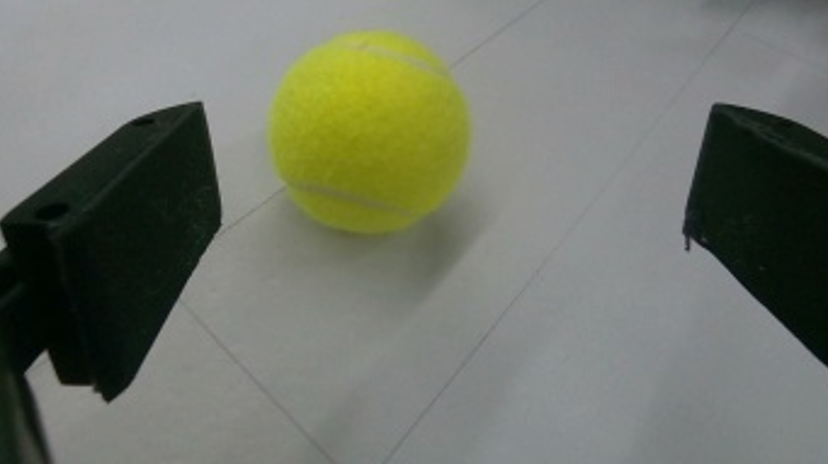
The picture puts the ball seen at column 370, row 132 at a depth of 5.8 inches.
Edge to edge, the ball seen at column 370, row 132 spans 2.4 inches.
